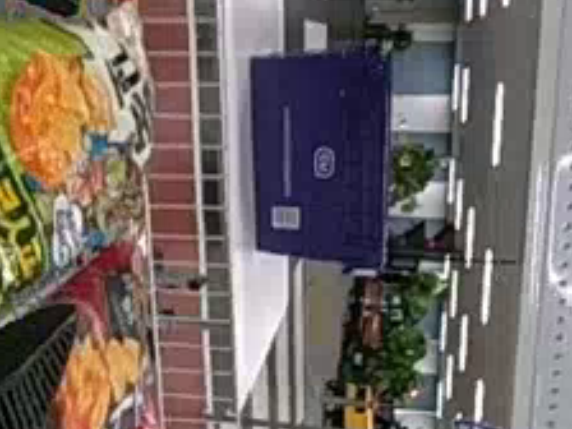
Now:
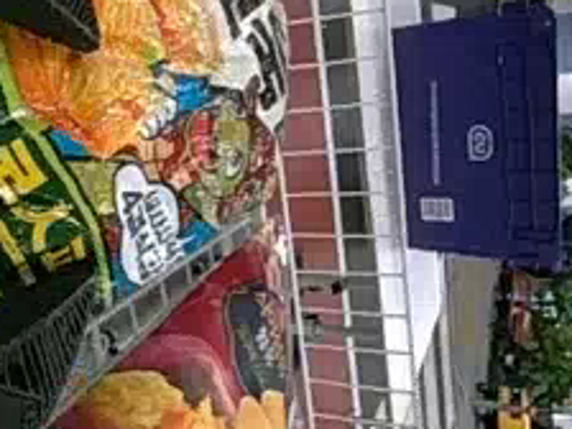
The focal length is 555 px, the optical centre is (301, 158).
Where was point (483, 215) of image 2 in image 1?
[324, 225]
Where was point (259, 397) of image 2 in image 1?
[122, 340]
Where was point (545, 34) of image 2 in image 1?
[378, 76]
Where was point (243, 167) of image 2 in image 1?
[122, 191]
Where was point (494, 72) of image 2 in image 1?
[338, 104]
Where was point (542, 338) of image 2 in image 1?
[387, 338]
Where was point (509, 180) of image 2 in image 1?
[345, 195]
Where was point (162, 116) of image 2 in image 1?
[79, 162]
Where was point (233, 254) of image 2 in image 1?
[108, 247]
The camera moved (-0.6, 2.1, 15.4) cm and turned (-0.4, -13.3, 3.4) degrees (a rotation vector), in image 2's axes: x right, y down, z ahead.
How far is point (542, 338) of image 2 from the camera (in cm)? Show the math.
In image 1: (387, 338)
Lens distortion: small
Without the rotation = (387, 338) rotated by (0.4, 13.3, -3.4) degrees = (538, 336)
Disparity in x = 538 - 542 = -4 px, too small to triangulate
Depth ≈ 888.7 cm
